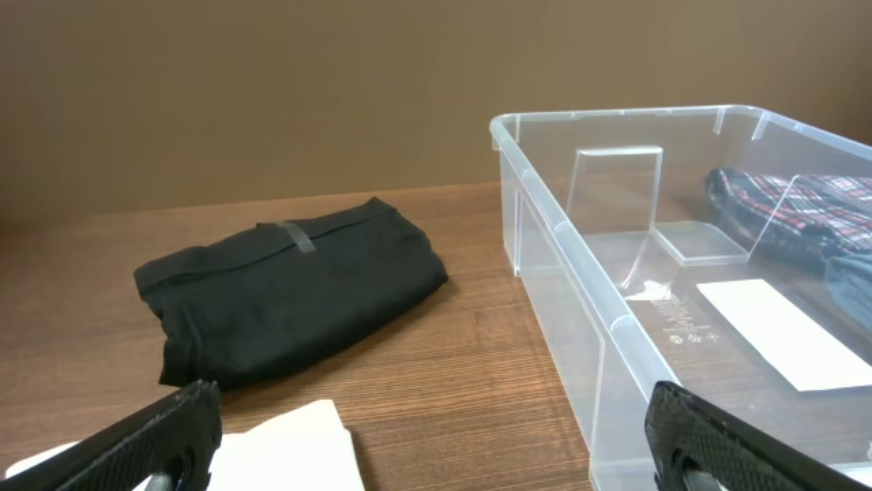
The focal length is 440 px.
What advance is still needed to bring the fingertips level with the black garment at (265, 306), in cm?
About 21.6 cm.

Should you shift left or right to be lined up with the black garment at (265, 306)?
Left.

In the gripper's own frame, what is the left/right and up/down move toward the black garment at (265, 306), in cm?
Left by 13.4 cm / down by 12.0 cm.

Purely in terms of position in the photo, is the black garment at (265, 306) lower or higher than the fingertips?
Higher.

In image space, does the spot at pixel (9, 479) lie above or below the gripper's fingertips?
Below.

